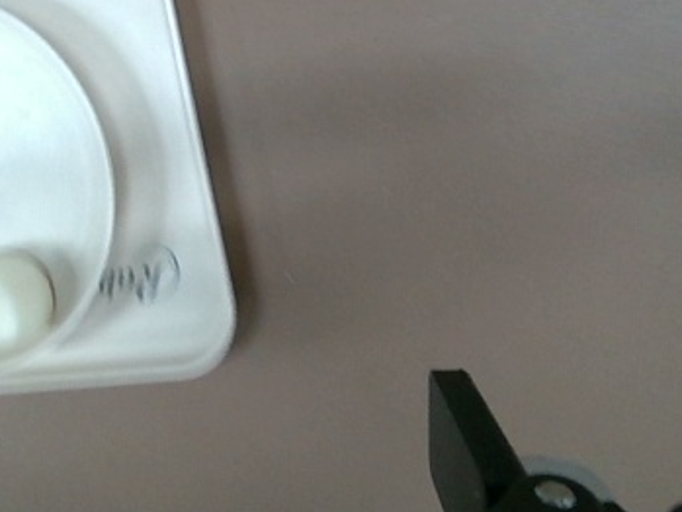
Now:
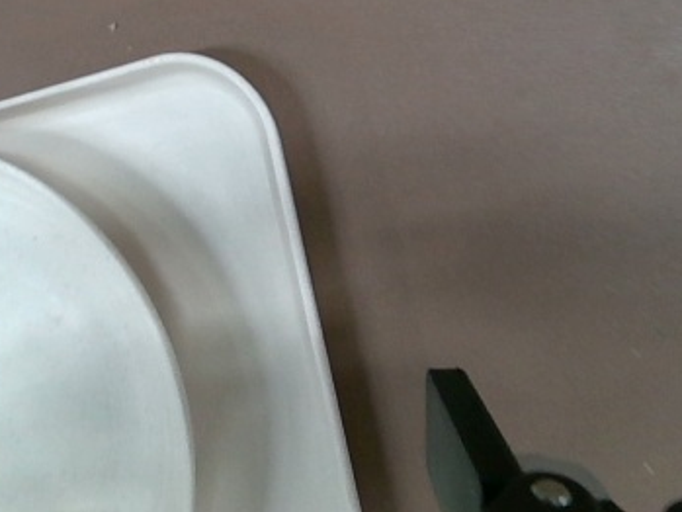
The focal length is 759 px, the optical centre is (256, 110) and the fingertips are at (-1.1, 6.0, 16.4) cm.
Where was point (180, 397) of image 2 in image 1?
[108, 160]
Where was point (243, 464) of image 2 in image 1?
[148, 201]
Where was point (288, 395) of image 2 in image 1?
[176, 158]
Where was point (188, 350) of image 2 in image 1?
[113, 131]
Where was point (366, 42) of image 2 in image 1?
out of view
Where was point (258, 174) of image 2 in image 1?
[158, 17]
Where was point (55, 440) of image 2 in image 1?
[26, 193]
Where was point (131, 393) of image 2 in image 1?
[77, 160]
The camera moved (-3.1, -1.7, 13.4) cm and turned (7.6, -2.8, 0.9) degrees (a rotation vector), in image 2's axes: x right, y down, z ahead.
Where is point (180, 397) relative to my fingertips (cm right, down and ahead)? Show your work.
In image 1: (108, 160)
Lens distortion: small
Without the rotation = (108, 160) rotated by (-7.6, 2.8, -0.9) degrees = (146, 264)
Disparity in y = 264 - 397 = -133 px
Pixels from centre = 264 - 110 = 154 px
Depth = (focal length * move down - pixels from centre * move ahead) / disparity = (759 * (-1.7) - 154 * 13.4) / (-133) = (-1290.3 - 2063.6) / (-133) = -3353.9 / (-133) = 25.2 cm
Right of the camera = (x - centre x) * depth / focal length = (180 - 256) * 25.2 / 759 = -2.5 cm
Down from the camera = (y - centre y) * depth / focal length = (397 - 110) * 25.2 / 759 = 9.5 cm
Offset = (right, down, depth) - fingertips = (-2.5, 9.5, 25.2) - (-1.1, 6.0, 16.4) = (-1.4, 3.5, 8.8) cm
Between the fingers? no
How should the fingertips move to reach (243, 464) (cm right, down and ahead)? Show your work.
In image 1: (148, 201)
Lens distortion: small
Without the rotation = (148, 201) rotated by (-7.6, 2.8, -0.9) degrees = (186, 306)
Disparity in y = 306 - 464 = -158 px
Pixels from centre = 306 - 110 = 196 px
Depth = (focal length * move down - pixels from centre * move ahead) / disparity = (759 * (-1.7) - 196 * 13.4) / (-158) = (-1290.3 - 2626.4) / (-158) = -3916.7 / (-158) = 24.8 cm
Right of the camera = (x - centre x) * depth / focal length = (243 - 256) * 24.8 / 759 = -0.4 cm
Down from the camera = (y - centre y) * depth / focal length = (464 - 110) * 24.8 / 759 = 11.6 cm
Offset = (right, down, depth) - fingertips = (-0.4, 11.6, 24.8) - (-1.1, 6.0, 16.4) = (0.7, 5.6, 8.4) cm
Between the fingers? no
